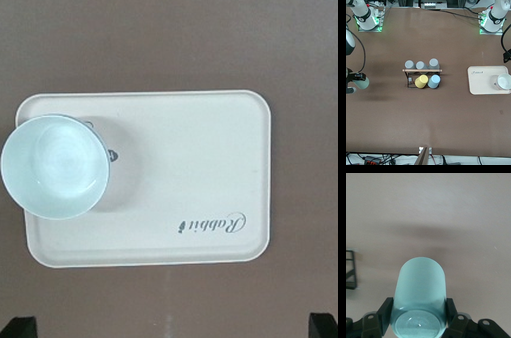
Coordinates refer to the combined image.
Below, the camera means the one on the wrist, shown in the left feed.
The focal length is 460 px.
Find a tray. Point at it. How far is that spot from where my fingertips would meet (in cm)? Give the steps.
Where the fingertips would meet: at (175, 323), depth ≈ 16.4 cm
Tray: at (177, 158), depth ≈ 57.1 cm
Ahead = object depth − fingertip depth = 57.1 − 16.4 = 40.7 cm
Right of the fingertips ≈ -2.3 cm
Down from the fingertips ≈ -5.2 cm
Straight-line distance = √(ahead² + right² + down²) = √(40.7² + (-2.3)² + (-5.2)²) = 41.1 cm
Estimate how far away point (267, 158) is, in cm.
57.5
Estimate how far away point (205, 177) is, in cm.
57.6
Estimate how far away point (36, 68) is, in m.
0.544
